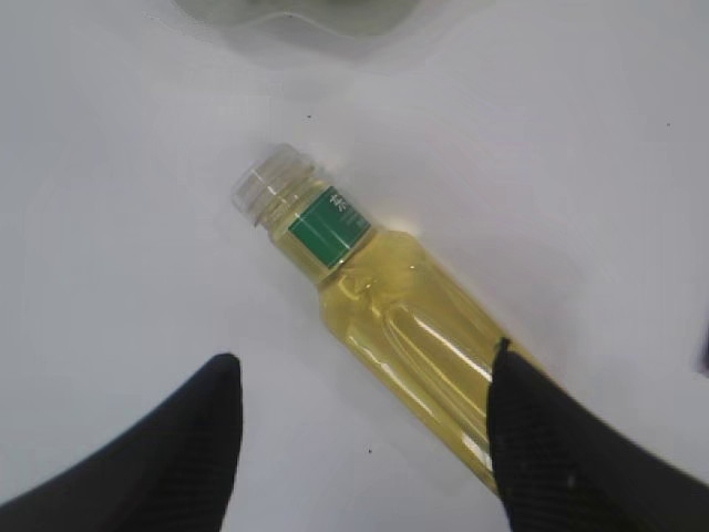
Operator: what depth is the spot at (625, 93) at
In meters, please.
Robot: 0.286 meters
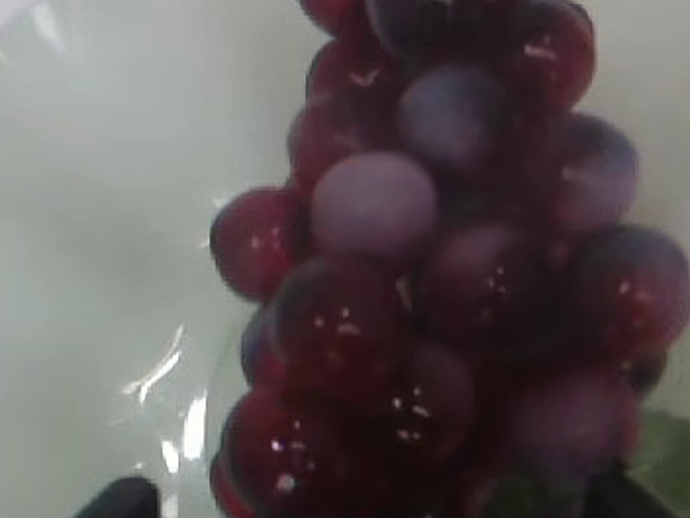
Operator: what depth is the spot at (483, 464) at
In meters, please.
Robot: 0.123 meters
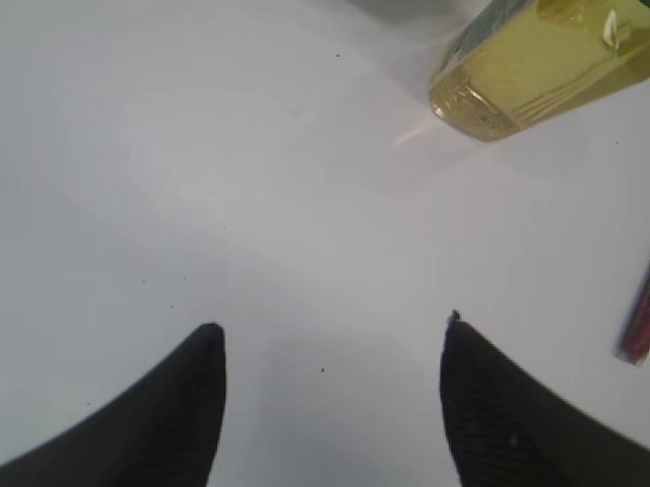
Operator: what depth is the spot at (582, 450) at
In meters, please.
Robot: 0.069 meters
